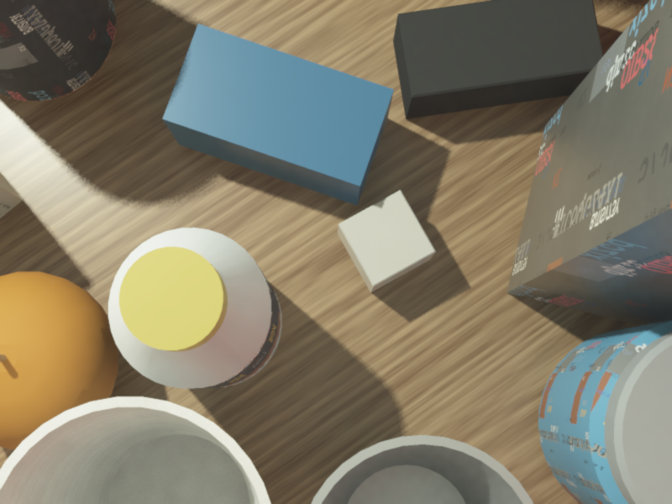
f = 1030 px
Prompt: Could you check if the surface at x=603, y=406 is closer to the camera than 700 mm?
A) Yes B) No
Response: A)

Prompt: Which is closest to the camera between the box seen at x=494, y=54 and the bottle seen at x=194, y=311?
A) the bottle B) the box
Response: A)

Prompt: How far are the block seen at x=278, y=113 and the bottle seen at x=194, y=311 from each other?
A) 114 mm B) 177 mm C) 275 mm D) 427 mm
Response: A)

